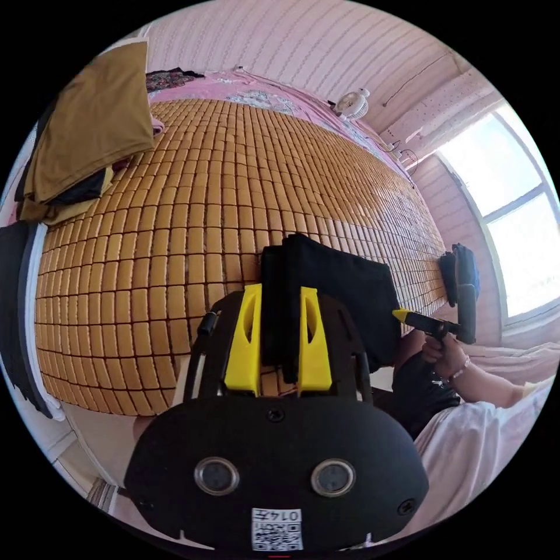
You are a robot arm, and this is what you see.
When you look at this picture and think about how far things are from the camera, which would you say is nearer, the spot at pixel (x=174, y=158) or the spot at pixel (x=391, y=216)? Format: JSON
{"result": "spot at pixel (x=174, y=158)"}

What is the distance between the spot at pixel (x=391, y=403) and the spot at pixel (x=391, y=216), measured point to point (cm)? Format: JSON
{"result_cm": 57.9}

Find the depth of the spot at pixel (x=391, y=403). Give it in cm. Format: JSON
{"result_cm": 30.7}

What's the camera's distance to the spot at pixel (x=164, y=158) (cm)? Format: JSON
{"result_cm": 20.6}

The spot at pixel (x=402, y=246) or the spot at pixel (x=175, y=178): which one is nearer the camera? Format: JSON
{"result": "spot at pixel (x=175, y=178)"}

Could you tell me how far apart the spot at pixel (x=221, y=370) and the spot at pixel (x=175, y=178) really are (cm)? Format: JSON
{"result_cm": 30.2}

Check whether the distance from the camera to the spot at pixel (x=221, y=370) exceeds 10cm. Format: JSON
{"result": false}

Now find how far the spot at pixel (x=164, y=158) is from the spot at pixel (x=402, y=246). Give it in cm. Format: JSON
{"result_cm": 66.0}

